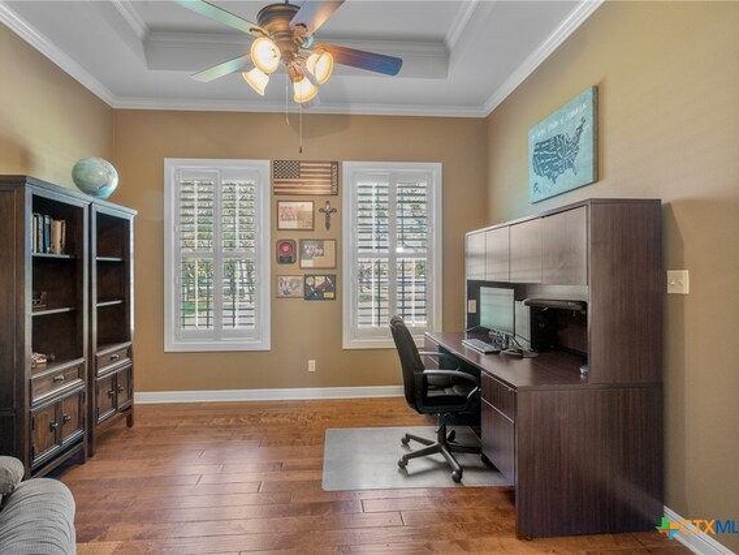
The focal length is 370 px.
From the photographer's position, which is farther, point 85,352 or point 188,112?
point 188,112

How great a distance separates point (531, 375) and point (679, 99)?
5.08ft

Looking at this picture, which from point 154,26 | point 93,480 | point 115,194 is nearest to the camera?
point 93,480

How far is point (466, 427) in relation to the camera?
10.6 feet

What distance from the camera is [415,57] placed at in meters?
3.32

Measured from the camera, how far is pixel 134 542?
180 centimetres

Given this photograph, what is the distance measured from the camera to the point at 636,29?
7.01ft

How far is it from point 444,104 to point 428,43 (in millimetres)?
747

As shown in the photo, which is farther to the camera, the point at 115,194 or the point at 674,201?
the point at 115,194

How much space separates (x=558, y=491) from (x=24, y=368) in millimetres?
2964

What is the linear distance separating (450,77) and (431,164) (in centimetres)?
88

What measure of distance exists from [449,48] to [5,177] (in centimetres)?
337

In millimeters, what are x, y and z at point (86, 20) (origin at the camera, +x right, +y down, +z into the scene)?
(-2013, -1824, 2532)

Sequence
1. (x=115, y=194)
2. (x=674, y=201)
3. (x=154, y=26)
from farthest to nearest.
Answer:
1. (x=115, y=194)
2. (x=154, y=26)
3. (x=674, y=201)

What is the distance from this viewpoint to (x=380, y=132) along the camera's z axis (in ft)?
13.0

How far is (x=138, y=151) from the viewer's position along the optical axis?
3660mm

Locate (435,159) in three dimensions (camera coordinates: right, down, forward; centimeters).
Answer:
(70, -127, 405)

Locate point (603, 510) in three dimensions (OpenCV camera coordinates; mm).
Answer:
(1160, 1160, 1915)

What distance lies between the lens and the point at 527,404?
1.87 metres

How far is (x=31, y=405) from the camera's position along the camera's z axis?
2.06 metres

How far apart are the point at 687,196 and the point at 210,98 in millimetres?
3855

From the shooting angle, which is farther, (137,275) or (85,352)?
(137,275)

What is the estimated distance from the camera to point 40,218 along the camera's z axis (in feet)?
7.42
